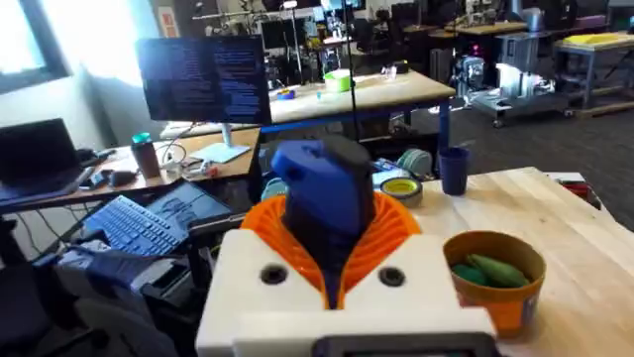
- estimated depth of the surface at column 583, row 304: 0.5 m
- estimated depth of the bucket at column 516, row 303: 0.5 m
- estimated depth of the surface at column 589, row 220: 0.7 m
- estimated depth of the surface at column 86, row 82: 3.2 m
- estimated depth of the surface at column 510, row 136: 3.4 m
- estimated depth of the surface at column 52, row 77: 2.8 m
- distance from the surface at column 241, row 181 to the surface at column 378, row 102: 1.1 m
